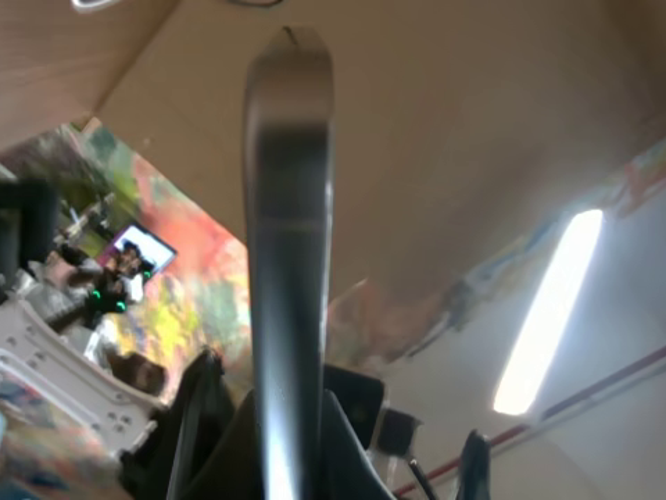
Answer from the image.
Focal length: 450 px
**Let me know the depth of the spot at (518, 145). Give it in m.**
0.866m

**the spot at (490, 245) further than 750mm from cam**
yes

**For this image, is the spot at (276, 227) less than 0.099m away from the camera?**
yes

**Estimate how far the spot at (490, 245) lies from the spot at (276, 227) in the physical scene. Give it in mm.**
972mm

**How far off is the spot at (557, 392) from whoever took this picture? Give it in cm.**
229.8cm

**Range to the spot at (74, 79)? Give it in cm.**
62.5cm

